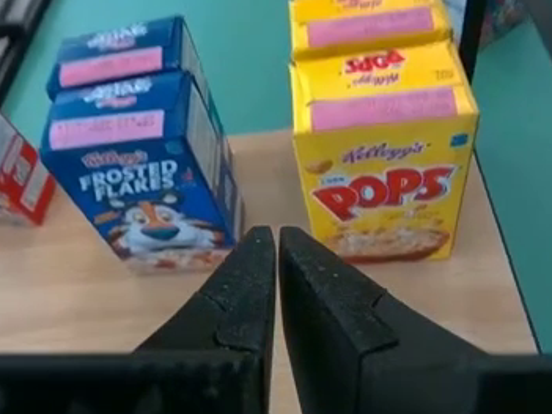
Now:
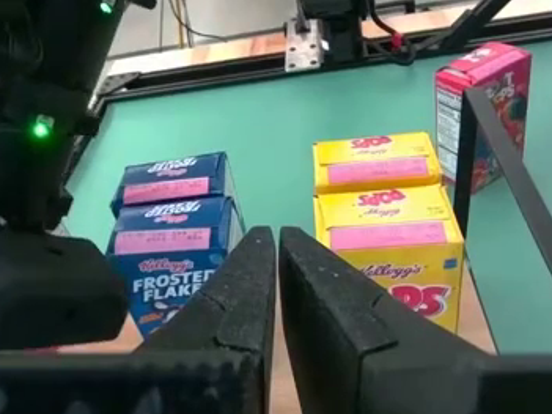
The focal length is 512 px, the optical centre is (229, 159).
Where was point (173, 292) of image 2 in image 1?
[129, 188]
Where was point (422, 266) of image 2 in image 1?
[424, 145]
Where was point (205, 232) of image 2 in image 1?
[158, 116]
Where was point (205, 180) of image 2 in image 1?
[157, 51]
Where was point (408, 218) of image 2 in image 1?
[408, 85]
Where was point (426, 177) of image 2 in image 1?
[431, 32]
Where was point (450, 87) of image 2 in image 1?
out of view
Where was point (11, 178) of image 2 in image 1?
moved
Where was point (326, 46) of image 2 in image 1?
out of view
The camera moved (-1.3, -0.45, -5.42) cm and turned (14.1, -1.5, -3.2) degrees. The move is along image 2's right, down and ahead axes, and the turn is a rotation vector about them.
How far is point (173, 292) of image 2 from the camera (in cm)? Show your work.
Same point in image 1: (129, 188)
Lens distortion: small
Corrected for the turn = (129, 188) rotated by (-14.1, 1.5, 3.2) degrees = (134, 313)
Parallax in x = 134 − 173 = -39 px
Pixels from centre = 134 − 229 = -95 px
Depth = (focal length × move right − pixels from centre × move ahead) ÷ parallax = (512 × (-1.3) − (-95) × (-5.42)) ÷ (-39) = (-665.6 − 514.9) ÷ (-39) = -1180.5 ÷ (-39) = 30.3 cm
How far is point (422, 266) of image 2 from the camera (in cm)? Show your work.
Same point in image 1: (424, 145)
Lens distortion: small
Corrected for the turn = (424, 145) rotated by (-14.1, 1.5, 3.2) degrees = (442, 285)
Parallax in x = 442 − 422 = 20 px
Pixels from centre = 442 − 229 = 213 px
Depth = (focal length × move right − pixels from centre × move ahead) ÷ parallax = (512 × (-1.3) − 213 × (-5.42)) ÷ 20 = (-665.6 − (-1154.46)) ÷ 20 = 488.86 ÷ 20 = 24.4 cm
